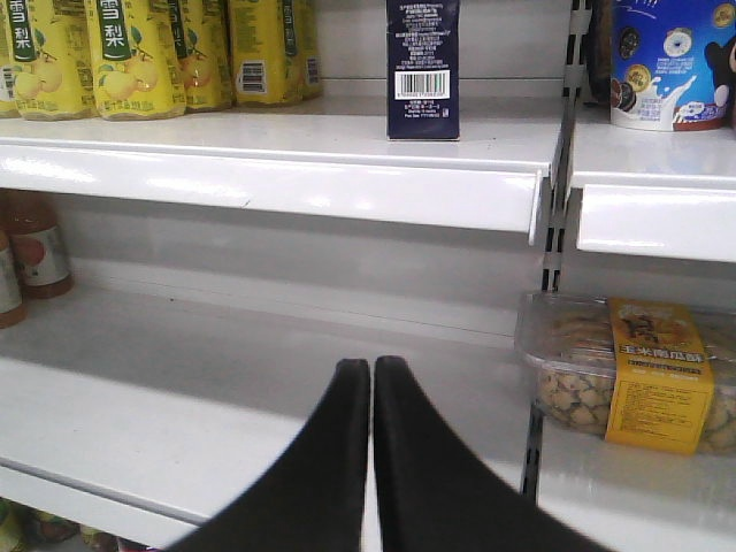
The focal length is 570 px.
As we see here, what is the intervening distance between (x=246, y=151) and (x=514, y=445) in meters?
0.378

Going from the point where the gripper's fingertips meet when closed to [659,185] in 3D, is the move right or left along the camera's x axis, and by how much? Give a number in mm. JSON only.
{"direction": "right", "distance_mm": 120}

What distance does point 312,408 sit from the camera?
1.970ft

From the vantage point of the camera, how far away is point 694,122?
347 mm

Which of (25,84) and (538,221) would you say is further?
(25,84)

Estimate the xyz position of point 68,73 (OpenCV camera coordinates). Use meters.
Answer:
(-0.246, -0.150, 0.467)

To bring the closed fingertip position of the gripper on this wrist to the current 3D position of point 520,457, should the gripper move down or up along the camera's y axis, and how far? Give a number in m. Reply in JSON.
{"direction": "down", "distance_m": 0.153}

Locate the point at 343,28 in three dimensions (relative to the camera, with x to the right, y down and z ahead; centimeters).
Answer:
(-3.0, -25.1, 62.6)

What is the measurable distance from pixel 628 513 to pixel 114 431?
476 millimetres

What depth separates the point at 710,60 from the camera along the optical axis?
1.085 feet

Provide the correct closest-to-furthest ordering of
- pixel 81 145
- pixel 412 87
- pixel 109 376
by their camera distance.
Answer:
1. pixel 412 87
2. pixel 81 145
3. pixel 109 376

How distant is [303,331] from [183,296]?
22.2cm

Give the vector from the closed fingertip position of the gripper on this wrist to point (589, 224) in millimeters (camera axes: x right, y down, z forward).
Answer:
(92, -44, 122)

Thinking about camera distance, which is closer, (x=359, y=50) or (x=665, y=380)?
(x=665, y=380)

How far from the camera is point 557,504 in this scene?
467 mm

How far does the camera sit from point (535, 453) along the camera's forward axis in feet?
1.750

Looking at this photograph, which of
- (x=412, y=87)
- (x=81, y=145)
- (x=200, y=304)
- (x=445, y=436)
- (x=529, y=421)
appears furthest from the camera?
(x=200, y=304)

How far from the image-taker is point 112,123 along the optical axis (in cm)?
45.5

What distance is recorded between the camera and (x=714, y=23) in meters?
0.322

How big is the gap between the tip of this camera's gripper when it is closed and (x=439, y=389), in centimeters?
52.5

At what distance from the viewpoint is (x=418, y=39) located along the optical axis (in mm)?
319

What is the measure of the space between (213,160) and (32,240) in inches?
26.24

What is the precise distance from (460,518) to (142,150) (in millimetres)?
342

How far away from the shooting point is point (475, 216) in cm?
28.2

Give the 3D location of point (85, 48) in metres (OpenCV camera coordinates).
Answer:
(-0.239, -0.175, 0.482)

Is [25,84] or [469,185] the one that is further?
[25,84]

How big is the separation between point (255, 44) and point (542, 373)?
407mm
